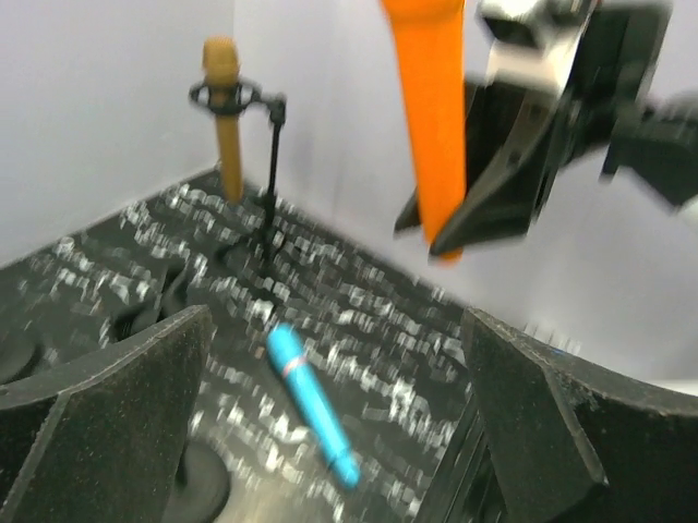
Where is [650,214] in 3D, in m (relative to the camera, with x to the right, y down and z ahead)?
(0.432, -0.071, 0.589)

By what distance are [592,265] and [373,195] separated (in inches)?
15.40

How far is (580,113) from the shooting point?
0.30 m

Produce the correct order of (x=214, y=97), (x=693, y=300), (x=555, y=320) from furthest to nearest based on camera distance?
(x=555, y=320) > (x=693, y=300) > (x=214, y=97)

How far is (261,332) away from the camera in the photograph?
66.6 cm

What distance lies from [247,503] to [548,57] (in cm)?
52.2

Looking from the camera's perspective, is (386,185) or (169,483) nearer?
(169,483)

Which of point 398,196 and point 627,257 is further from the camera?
point 398,196

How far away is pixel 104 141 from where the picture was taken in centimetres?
71.4

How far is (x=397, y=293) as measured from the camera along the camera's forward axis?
0.78m

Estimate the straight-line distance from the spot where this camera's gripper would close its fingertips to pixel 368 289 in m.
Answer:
0.63

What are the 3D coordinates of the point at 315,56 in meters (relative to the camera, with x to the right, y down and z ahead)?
(-0.044, -0.366, 0.743)

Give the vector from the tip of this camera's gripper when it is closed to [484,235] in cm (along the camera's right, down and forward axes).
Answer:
(10.3, -3.9, 15.2)

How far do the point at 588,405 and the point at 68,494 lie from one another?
9.2 cm

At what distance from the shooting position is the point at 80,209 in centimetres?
73.6

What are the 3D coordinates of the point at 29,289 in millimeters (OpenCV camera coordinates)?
(-472, 37, 641)

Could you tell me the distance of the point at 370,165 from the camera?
789mm

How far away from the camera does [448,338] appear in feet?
2.40

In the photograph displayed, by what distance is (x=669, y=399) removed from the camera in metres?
0.07

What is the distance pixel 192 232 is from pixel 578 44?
0.68 m

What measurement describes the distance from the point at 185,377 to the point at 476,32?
0.66m

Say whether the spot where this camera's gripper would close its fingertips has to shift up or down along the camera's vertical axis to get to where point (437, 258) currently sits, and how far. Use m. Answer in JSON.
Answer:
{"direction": "up", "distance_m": 0.022}

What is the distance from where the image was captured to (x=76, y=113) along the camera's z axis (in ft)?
2.14

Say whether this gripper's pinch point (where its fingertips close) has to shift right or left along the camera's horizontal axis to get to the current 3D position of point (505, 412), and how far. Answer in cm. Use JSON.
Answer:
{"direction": "right", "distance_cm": 4.5}

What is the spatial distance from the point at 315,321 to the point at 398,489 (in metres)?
0.28

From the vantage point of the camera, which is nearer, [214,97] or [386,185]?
[214,97]

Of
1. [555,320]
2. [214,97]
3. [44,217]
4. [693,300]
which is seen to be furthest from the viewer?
[555,320]
